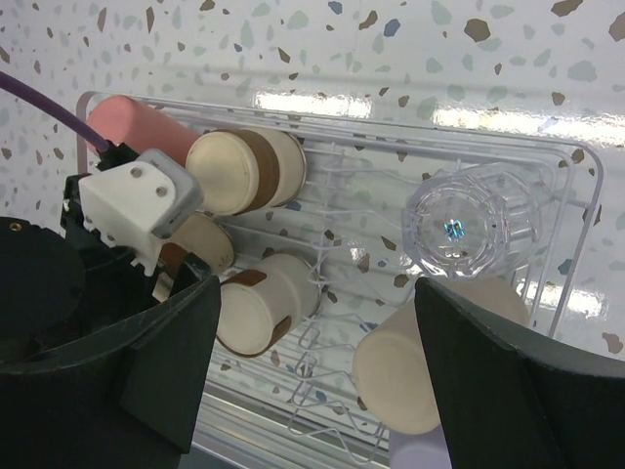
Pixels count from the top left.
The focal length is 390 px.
real distance the coral-pink cup @ column 137, row 127 to the point at column 466, row 431: 31.0 centimeters
camera distance difference the coral-pink cup @ column 137, row 127 vs the point at column 466, row 431: 20.8 centimeters
z offset the point at column 312, row 213 from the point at column 442, row 198: 16.7 centimeters
